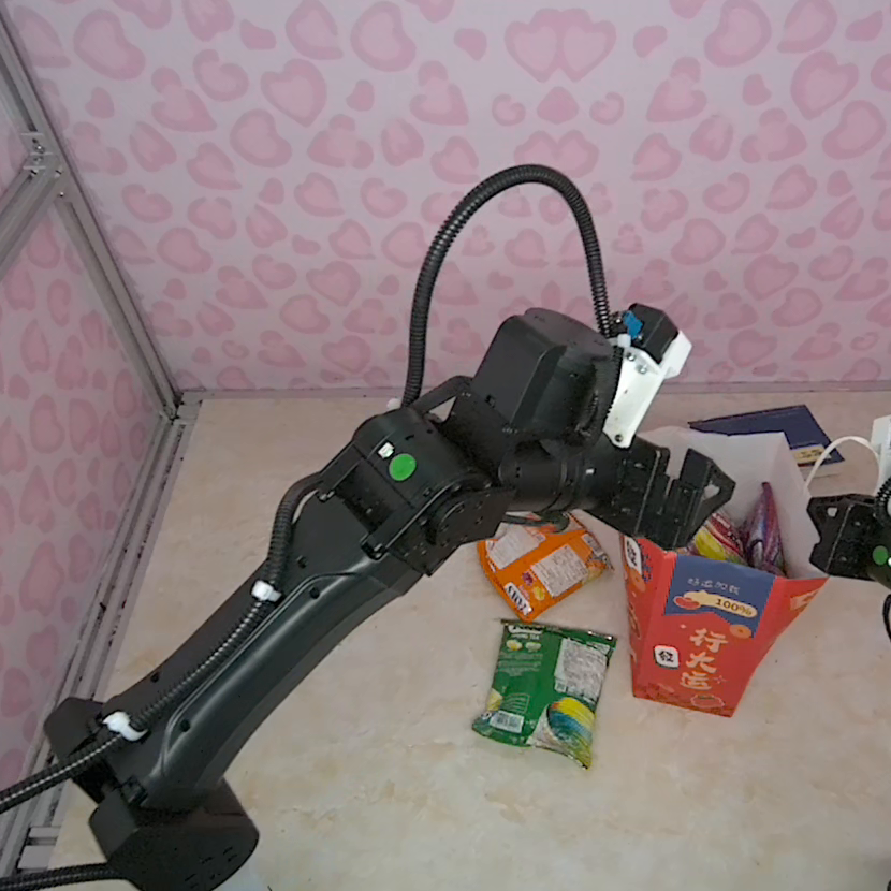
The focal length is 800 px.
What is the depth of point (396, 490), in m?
0.423
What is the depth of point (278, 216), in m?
1.036
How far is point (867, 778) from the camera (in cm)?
86.6
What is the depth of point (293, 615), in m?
0.415
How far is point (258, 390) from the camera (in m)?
1.249
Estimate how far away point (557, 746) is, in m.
0.861
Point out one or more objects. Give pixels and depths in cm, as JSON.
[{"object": "purple snack packet", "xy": [762, 542], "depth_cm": 84.3}]
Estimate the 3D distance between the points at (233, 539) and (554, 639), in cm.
44.7
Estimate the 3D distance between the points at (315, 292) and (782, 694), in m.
0.801
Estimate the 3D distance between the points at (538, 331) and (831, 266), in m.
0.811
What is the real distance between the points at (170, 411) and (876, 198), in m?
1.056
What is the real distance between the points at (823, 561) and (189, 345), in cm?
93.9
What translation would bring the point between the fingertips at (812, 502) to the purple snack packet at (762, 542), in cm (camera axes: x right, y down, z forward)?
-2.3, 4.6, 7.8
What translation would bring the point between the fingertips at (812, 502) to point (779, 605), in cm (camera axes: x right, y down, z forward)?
-3.8, 9.4, -2.3
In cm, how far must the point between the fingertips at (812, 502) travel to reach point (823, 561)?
11.1
